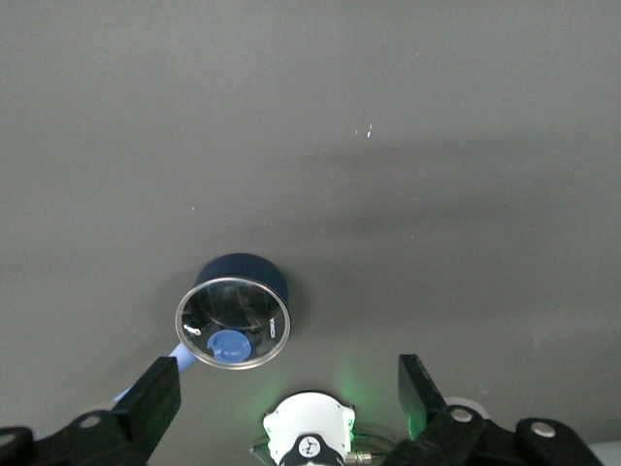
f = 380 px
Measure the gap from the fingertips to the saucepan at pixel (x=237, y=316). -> 17.5 in
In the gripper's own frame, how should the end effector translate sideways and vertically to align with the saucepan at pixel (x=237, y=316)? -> 4.4 in to the left, then 3.9 in down
